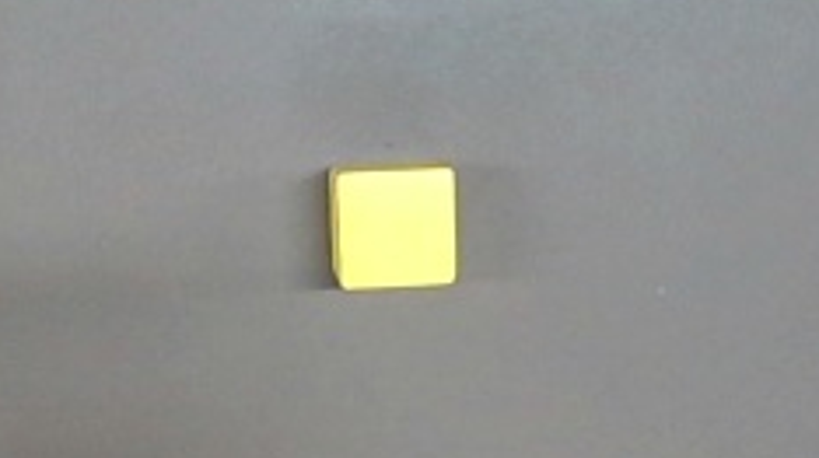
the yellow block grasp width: 5.6cm
